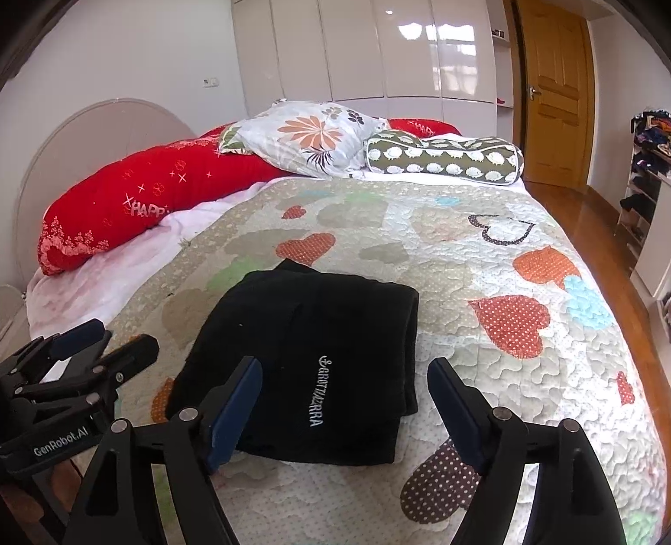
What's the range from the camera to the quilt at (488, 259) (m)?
about 0.307 m
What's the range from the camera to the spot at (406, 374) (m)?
about 0.179 m
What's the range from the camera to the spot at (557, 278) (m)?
about 0.249 m
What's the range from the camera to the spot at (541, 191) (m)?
about 1.840 m
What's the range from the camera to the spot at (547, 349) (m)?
about 0.189 m
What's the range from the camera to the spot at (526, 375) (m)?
about 0.176 m
